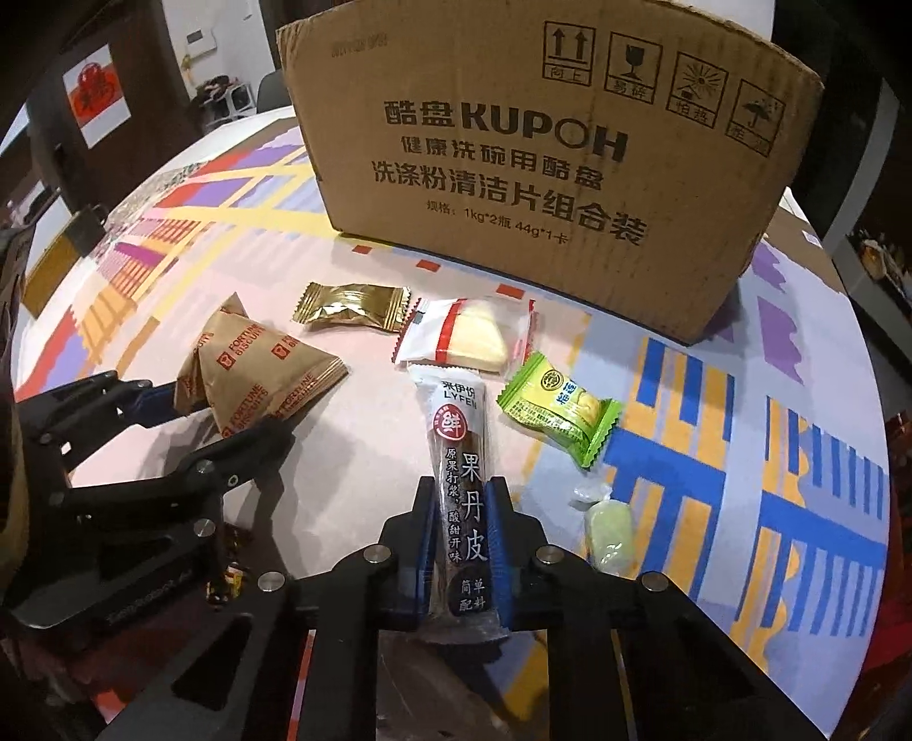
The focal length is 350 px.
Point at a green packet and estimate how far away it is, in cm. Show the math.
Position in the image: (557, 415)
Edge pixels: (512, 379), (606, 440)
Size in pixels = √((606 - 512)² + (440 - 379)²) = 112 px
True size ≈ 4.5 cm
Distance = focal length · true size / size in pixels = 350 · 4.5 / 112 = 14.1 cm
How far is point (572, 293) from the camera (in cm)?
16.7
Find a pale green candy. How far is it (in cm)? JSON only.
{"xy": [610, 530], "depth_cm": 11.0}
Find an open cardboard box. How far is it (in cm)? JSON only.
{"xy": [542, 159], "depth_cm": 11.1}
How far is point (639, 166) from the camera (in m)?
0.093
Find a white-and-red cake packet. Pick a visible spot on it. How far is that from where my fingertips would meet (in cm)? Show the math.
Where the fingertips would meet: pixel (464, 489), depth ≈ 12.9 cm
White-and-red cake packet: pixel (466, 337), depth ≈ 15.1 cm
Ahead = object depth - fingertip depth = 15.1 - 12.9 = 2.2 cm
Right of the fingertips ≈ 0.1 cm
Down from the fingertips ≈ -6.0 cm
Straight-line distance = √(ahead² + right² + down²) = √(2.2² + 0.1² + (-6.0)²) = 6.4 cm
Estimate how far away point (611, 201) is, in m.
0.112
